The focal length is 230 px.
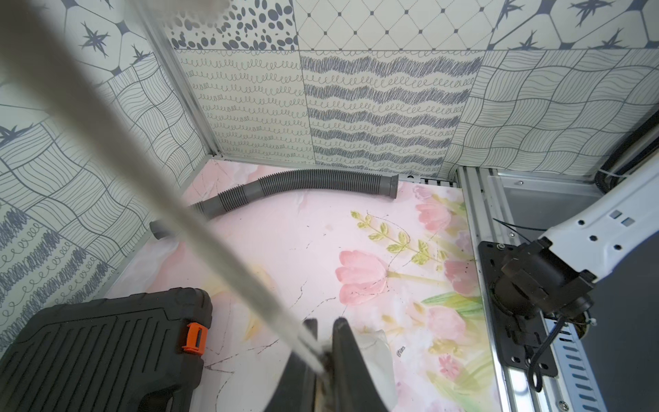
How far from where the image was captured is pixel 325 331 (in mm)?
394

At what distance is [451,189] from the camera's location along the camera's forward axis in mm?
561

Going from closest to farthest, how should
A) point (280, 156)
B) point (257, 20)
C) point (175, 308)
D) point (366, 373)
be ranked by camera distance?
1. point (366, 373)
2. point (175, 308)
3. point (257, 20)
4. point (280, 156)

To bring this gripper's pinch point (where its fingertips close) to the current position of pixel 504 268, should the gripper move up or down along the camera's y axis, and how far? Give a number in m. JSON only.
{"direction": "down", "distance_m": 0.038}

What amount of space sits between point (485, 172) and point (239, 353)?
65.7cm

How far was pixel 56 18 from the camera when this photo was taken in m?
0.376

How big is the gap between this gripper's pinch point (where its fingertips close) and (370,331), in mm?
340

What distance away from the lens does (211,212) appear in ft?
1.762

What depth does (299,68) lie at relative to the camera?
20.28 inches

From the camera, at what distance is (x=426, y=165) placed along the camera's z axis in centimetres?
62.6

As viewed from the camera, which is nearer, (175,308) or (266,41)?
(175,308)

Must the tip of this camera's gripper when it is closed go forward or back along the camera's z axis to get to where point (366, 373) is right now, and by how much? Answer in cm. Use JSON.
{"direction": "back", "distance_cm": 2.9}

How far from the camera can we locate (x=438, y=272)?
0.440 meters

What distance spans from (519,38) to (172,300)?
2.295 feet

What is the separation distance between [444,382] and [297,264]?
0.974 feet

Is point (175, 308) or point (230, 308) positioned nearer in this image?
point (175, 308)

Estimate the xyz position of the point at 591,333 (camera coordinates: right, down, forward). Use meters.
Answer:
(0.415, 0.194, 0.360)

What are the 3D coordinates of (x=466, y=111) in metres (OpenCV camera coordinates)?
(0.305, -0.180, 0.497)

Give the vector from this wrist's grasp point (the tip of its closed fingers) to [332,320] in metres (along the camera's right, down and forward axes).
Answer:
(0.012, 0.146, 0.308)

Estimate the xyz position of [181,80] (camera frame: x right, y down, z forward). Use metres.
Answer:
(-0.372, -0.290, 0.596)

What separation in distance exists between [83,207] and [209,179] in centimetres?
25.5

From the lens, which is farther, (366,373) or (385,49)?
(385,49)

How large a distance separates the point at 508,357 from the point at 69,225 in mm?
766

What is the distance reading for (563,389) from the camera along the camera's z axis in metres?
0.322

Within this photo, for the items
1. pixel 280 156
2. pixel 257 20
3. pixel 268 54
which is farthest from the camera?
pixel 280 156

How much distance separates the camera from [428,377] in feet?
1.133

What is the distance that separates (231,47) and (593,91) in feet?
2.365
